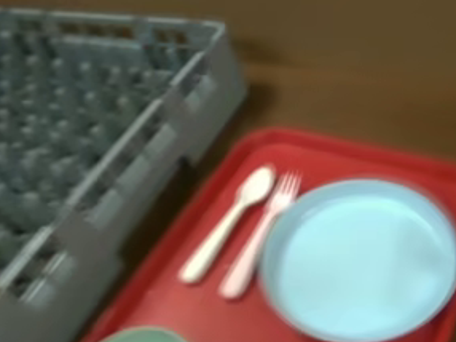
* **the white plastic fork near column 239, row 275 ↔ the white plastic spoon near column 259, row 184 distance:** 120 millimetres.
